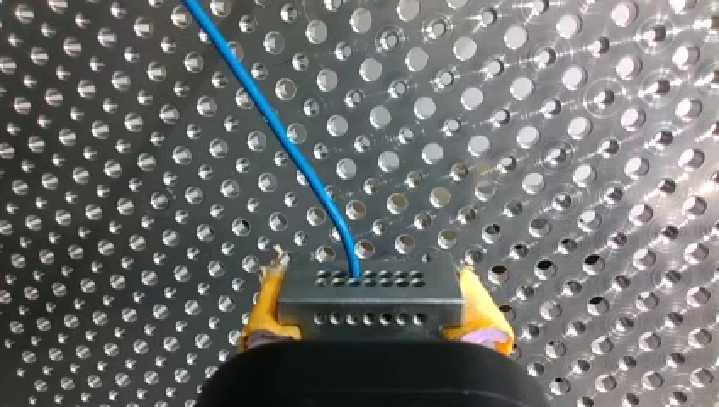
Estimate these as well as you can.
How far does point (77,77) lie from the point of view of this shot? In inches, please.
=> 9.8 inches
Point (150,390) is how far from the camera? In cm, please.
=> 29.7 centimeters
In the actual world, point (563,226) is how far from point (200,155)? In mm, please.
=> 171 millimeters
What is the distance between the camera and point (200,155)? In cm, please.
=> 24.8 centimeters
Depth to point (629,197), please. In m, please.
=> 0.214 meters
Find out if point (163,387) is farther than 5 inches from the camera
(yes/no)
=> yes
